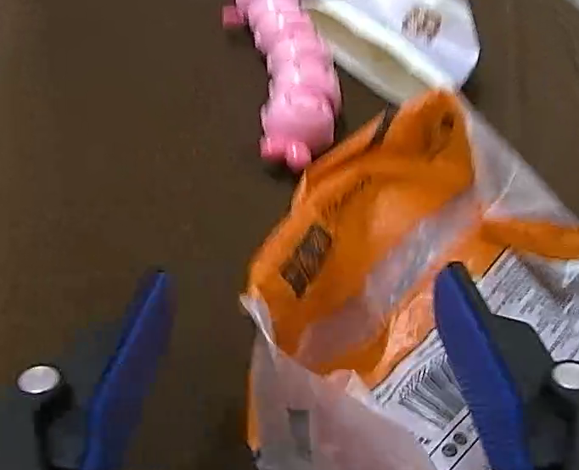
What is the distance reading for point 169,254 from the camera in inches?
7.29

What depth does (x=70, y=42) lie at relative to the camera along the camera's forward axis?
0.818 feet

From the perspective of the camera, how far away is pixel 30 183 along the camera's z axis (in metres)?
0.191

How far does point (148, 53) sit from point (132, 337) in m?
0.204

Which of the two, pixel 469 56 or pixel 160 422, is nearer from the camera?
pixel 160 422

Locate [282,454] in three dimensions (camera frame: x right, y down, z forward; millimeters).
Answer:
(-2, 58, 129)

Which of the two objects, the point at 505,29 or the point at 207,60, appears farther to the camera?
the point at 505,29

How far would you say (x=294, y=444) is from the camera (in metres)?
0.125

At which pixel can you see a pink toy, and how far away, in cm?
(294, 62), 23.8 cm

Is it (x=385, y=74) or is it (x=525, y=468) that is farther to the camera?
(x=385, y=74)

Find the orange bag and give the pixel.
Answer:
[417,288]

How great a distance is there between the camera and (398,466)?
107 mm

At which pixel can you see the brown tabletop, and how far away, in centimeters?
(137,83), 23.9 centimeters

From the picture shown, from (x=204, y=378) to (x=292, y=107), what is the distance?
118 millimetres

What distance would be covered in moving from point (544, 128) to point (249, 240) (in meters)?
0.208

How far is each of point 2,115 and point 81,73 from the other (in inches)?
1.86

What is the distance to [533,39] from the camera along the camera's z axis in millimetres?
373

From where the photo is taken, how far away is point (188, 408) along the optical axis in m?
0.154

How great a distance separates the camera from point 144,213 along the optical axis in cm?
19.4

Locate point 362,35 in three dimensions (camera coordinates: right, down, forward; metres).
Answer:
(0.040, -0.106, 0.264)
